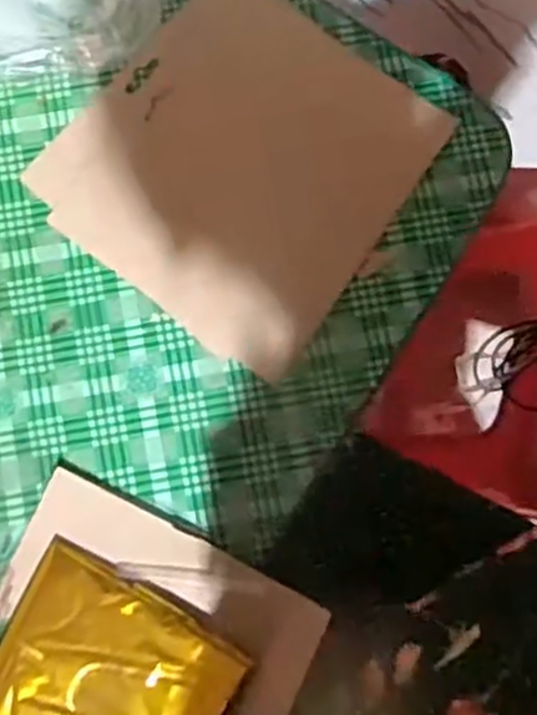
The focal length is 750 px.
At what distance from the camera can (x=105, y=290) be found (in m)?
0.428

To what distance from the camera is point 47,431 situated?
421 millimetres

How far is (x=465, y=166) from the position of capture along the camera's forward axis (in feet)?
1.438

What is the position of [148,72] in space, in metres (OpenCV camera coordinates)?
(-0.073, -0.174, 0.432)

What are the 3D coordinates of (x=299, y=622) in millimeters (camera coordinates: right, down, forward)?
(14, 133, 412)

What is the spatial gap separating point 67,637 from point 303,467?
150mm

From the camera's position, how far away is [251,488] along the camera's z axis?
43.1 centimetres

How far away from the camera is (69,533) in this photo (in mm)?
419

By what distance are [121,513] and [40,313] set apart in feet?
0.396

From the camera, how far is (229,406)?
1.412ft

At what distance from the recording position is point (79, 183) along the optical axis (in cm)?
42.7

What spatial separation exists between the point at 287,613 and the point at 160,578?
0.228ft

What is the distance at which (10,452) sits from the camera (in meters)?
0.420

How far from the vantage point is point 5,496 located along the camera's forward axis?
419 mm

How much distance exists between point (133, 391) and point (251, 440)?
0.234ft

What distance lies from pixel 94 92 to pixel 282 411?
221mm

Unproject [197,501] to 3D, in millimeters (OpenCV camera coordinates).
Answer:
(-41, 77, 429)

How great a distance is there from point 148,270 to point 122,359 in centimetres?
5.3
